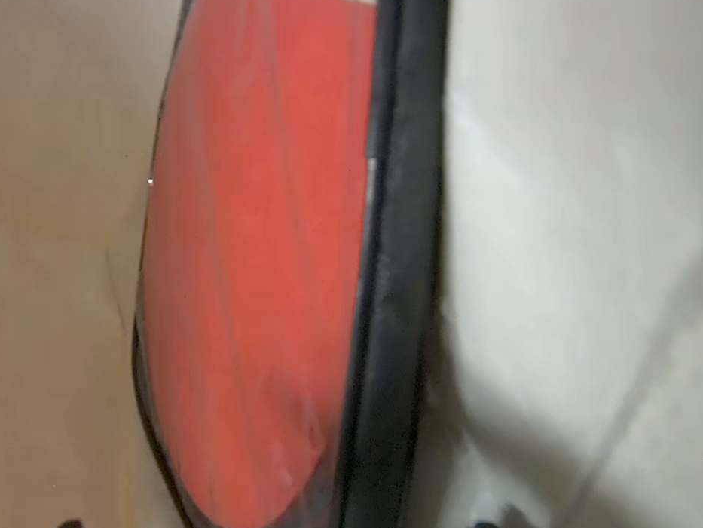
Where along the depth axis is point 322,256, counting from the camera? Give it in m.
0.104
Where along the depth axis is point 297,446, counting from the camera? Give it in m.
0.117
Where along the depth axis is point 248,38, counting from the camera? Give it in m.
0.126
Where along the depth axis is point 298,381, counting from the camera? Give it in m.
0.114
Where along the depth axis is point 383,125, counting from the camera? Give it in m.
0.088
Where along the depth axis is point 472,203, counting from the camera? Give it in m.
0.088
